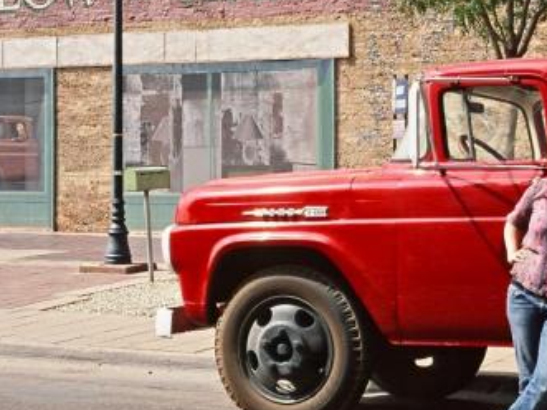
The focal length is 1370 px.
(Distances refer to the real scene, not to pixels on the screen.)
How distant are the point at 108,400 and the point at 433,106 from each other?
2.94 meters

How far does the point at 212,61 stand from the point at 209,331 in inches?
411

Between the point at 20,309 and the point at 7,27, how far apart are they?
37.2 ft

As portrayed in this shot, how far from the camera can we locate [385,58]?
20176mm

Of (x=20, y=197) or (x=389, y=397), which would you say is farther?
(x=20, y=197)

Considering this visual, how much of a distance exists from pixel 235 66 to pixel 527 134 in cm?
1446

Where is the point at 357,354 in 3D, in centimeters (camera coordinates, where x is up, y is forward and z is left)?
(-80, 726, -45)

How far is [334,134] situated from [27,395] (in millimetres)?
12171

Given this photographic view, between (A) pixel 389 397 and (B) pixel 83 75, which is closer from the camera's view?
(A) pixel 389 397

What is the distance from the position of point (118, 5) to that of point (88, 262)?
10.6ft

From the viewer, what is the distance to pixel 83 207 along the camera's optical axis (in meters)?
22.5

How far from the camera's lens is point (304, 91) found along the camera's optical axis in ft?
68.1

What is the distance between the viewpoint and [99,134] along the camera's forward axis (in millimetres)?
22375

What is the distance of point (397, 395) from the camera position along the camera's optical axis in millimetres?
8576

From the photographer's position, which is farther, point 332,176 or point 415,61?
point 415,61

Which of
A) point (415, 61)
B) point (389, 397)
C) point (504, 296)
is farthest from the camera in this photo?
point (415, 61)

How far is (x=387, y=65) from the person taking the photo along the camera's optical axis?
20.2 m

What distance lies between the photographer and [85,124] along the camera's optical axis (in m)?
22.5

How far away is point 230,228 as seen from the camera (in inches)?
302

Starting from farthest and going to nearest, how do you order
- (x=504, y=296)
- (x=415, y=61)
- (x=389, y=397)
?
(x=415, y=61) > (x=389, y=397) > (x=504, y=296)

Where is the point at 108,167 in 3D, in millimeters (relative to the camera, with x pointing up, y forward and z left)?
(602, 22291, 2667)

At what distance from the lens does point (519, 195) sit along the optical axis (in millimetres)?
6817

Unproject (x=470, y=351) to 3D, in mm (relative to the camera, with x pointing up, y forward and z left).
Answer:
(-887, 8229, -1191)
